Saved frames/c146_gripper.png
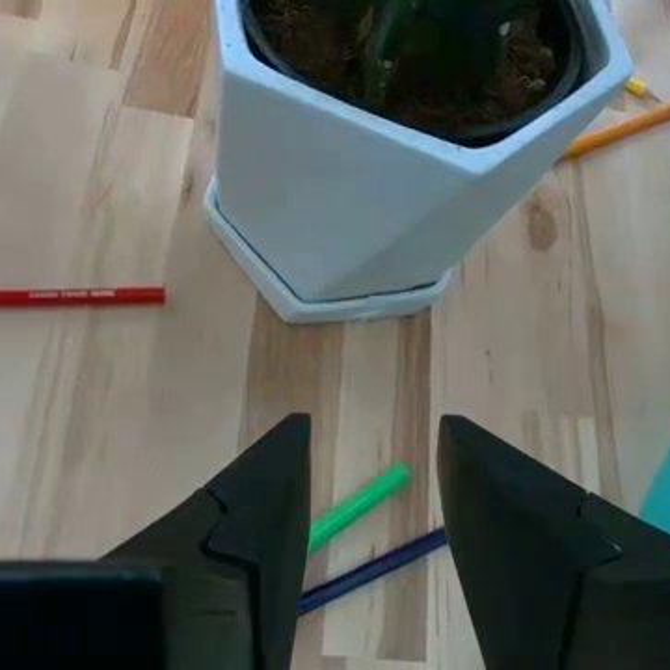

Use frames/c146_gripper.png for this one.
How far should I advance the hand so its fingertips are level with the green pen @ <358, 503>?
About 4.8 inches
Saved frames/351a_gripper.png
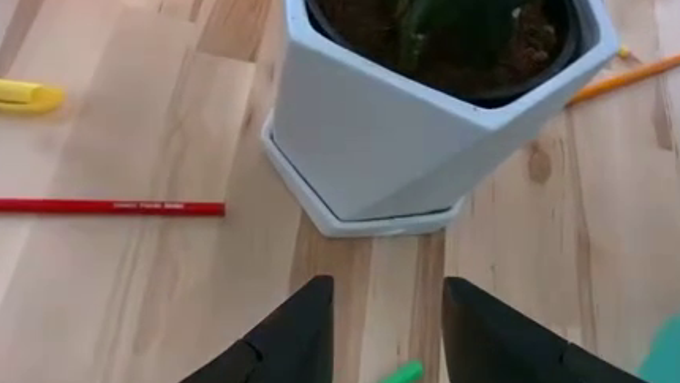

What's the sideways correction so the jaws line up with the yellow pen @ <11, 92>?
Left: 7.7 inches
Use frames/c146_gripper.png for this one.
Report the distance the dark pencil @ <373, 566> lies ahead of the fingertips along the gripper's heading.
About 4.3 inches
